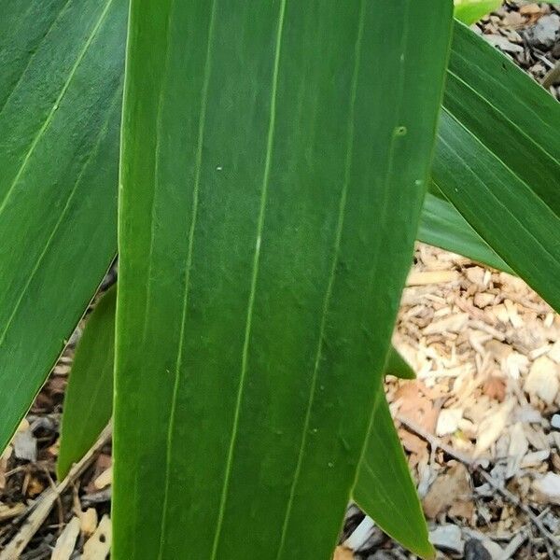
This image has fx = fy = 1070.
viewer distance to the wood chip seen at (431, 277) = 80 centimetres
farthest of point (545, 392) and point (260, 344) = point (545, 392)
camera range to point (362, 37) = 38 centimetres
point (509, 380) distance from point (545, 392) = 3 centimetres
point (509, 380) distance to camera = 76 centimetres
